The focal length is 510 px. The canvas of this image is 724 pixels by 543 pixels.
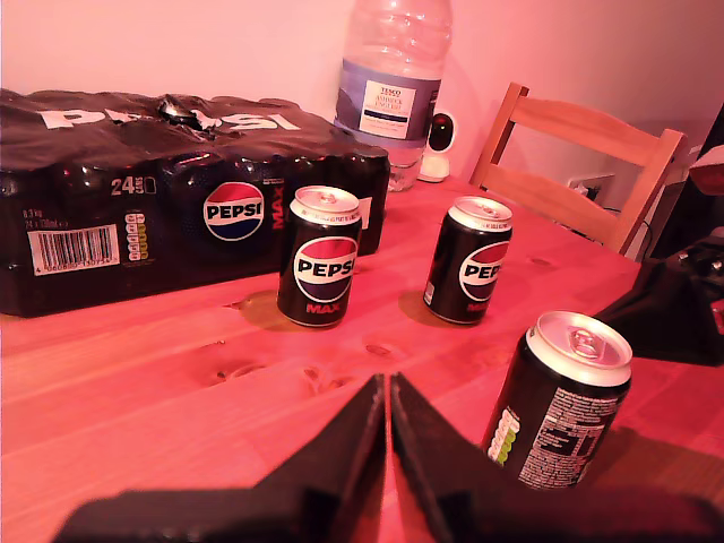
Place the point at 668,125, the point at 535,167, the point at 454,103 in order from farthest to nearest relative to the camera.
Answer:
the point at 668,125
the point at 535,167
the point at 454,103

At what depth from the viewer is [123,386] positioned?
36.3cm

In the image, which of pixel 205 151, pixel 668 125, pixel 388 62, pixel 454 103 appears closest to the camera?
pixel 205 151

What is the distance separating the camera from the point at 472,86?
40.34 inches

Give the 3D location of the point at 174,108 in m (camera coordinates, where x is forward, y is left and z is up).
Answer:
(0.577, 0.219, 0.191)

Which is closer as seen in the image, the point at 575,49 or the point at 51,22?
the point at 51,22

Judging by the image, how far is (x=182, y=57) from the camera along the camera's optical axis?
0.644m

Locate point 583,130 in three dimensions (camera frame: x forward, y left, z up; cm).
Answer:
(88.6, -36.8, 25.4)

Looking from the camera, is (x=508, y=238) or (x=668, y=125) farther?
(x=668, y=125)

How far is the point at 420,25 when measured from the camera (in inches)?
27.96

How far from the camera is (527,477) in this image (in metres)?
0.306

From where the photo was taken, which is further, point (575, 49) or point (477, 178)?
point (575, 49)

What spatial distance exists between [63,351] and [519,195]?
2.644 ft

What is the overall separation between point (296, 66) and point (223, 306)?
0.435 meters

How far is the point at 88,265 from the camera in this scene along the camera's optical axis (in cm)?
41.5

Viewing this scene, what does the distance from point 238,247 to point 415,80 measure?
397mm

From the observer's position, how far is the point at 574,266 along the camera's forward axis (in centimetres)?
68.7

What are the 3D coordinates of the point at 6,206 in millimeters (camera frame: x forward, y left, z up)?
(363, 257, 50)

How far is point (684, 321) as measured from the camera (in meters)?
0.317

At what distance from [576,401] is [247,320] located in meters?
0.288

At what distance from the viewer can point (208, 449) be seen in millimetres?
327

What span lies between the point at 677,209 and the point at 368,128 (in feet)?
3.053

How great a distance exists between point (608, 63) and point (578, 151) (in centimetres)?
22.8
